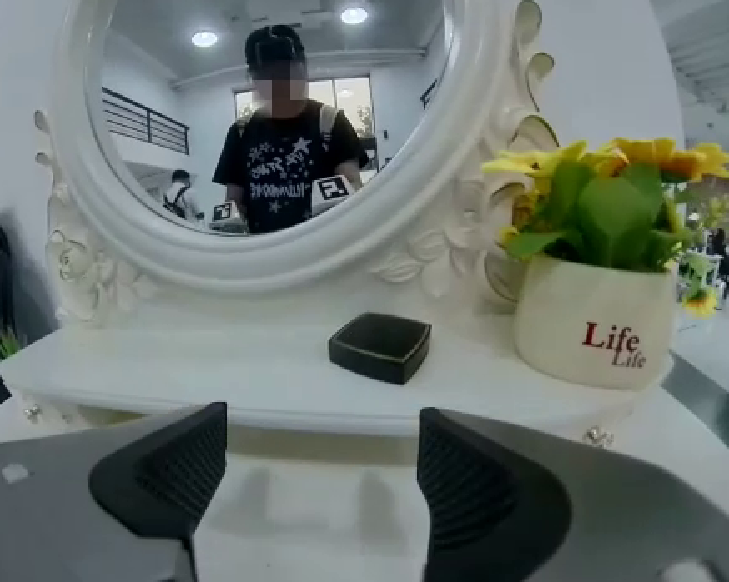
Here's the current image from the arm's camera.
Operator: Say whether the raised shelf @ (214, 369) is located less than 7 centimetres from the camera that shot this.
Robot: no
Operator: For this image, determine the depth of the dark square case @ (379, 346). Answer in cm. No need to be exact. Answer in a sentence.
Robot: The dark square case @ (379, 346) lies at roughly 18 centimetres from the camera.
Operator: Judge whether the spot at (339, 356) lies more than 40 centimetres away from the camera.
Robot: no
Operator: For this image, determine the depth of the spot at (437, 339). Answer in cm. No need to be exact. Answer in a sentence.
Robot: The photo places the spot at (437, 339) at a depth of 22 centimetres.
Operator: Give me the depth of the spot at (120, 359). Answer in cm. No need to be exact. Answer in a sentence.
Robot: Relative to the camera, the spot at (120, 359) sits at a depth of 18 centimetres.
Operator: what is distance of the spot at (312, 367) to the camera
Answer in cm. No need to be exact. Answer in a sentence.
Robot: From the lens, the spot at (312, 367) is about 19 centimetres away.
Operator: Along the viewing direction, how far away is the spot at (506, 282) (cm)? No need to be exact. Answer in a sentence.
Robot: Along the camera's viewing axis, the spot at (506, 282) is 23 centimetres out.
